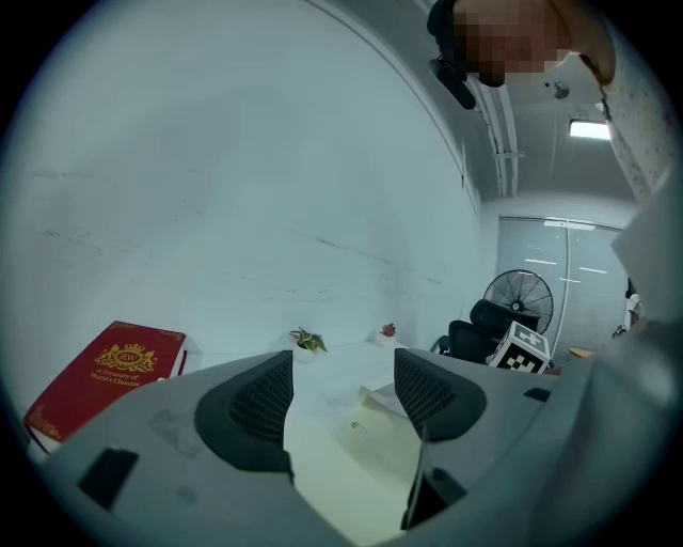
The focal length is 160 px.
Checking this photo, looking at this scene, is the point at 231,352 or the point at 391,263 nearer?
the point at 231,352

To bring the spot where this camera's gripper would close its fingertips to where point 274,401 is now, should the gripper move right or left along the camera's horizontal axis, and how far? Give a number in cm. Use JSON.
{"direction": "left", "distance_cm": 4.3}

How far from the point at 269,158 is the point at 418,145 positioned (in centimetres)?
79.3

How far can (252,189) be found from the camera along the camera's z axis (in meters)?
0.289

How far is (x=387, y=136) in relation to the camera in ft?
1.707

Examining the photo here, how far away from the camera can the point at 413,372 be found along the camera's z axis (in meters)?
0.071

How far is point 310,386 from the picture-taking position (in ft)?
0.930

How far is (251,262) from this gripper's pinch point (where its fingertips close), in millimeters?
293

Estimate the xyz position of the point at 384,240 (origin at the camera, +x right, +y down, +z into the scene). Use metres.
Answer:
(0.151, -0.115, 0.567)

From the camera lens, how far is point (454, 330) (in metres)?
0.710

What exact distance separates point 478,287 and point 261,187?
2.782 metres

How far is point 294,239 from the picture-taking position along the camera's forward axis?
0.363 metres

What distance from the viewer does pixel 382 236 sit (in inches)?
21.93

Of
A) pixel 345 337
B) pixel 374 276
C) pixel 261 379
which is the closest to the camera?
pixel 261 379

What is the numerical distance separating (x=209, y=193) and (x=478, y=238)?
2.747 m

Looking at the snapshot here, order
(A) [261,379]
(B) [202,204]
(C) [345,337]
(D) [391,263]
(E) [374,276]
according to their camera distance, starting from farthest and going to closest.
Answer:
(D) [391,263]
(E) [374,276]
(C) [345,337]
(B) [202,204]
(A) [261,379]

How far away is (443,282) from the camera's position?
102.2 centimetres

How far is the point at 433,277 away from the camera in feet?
2.949

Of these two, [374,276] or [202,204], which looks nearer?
[202,204]

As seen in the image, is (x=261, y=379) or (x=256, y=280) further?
(x=256, y=280)

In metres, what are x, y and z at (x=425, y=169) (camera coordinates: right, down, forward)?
(0.442, -0.557, 0.725)

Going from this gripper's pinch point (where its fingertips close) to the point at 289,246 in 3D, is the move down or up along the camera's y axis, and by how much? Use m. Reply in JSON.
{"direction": "up", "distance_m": 0.115}

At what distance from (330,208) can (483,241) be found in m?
2.685

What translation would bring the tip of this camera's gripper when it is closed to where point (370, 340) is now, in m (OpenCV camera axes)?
(0.098, 0.205, 0.475)

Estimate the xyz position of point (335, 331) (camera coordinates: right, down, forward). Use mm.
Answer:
(-23, 181, 475)

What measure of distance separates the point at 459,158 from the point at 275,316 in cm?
191.9

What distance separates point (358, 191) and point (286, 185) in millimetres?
225
